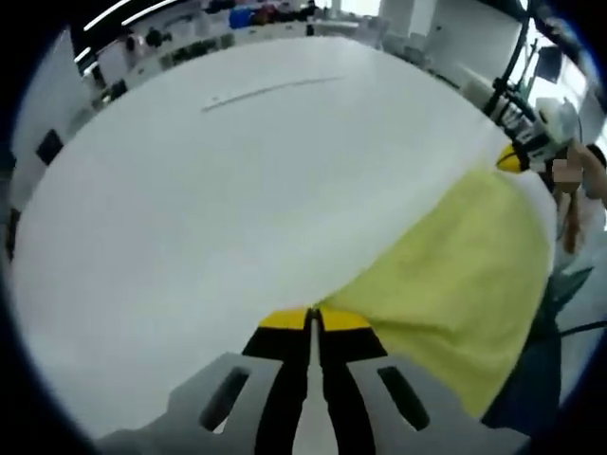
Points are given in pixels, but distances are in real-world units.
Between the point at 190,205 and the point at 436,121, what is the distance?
1.351ft

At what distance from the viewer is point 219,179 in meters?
0.19

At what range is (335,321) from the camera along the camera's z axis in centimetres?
9.2

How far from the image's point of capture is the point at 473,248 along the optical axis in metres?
0.16

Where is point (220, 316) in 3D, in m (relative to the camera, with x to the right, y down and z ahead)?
(-0.068, 0.070, 0.129)

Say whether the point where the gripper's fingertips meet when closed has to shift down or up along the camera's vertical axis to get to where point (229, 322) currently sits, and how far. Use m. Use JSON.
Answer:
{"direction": "down", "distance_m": 0.023}

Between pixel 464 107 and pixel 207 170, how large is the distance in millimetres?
640

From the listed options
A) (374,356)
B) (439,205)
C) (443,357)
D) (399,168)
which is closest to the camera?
(374,356)

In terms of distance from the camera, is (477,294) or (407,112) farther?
(407,112)

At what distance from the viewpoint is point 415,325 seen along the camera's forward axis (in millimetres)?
125

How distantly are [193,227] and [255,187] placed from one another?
0.236ft

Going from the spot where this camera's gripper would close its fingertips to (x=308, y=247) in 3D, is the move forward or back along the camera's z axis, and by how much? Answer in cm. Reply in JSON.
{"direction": "forward", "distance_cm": 3.6}

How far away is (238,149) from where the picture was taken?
0.21 m

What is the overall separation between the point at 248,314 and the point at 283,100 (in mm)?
301

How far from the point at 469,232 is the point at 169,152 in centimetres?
38.4

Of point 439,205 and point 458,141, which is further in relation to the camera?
point 458,141

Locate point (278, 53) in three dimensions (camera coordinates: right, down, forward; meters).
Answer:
(-0.103, -0.522, 0.453)

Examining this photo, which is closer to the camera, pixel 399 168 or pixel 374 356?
pixel 374 356

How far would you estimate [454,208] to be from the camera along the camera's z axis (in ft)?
0.59

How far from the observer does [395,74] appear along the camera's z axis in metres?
0.41

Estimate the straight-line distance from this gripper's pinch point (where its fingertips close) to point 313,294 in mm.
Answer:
19

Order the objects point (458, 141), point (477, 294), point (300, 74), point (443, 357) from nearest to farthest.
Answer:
point (443, 357)
point (477, 294)
point (458, 141)
point (300, 74)

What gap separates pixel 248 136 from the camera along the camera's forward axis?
8.91 inches

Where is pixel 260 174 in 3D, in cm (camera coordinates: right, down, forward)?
(-5.2, -4.8, 19.6)

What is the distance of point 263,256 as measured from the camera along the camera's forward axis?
155 millimetres

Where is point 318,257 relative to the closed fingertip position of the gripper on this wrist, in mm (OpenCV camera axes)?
(8, -23, 33)

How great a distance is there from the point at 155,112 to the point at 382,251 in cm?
48.7
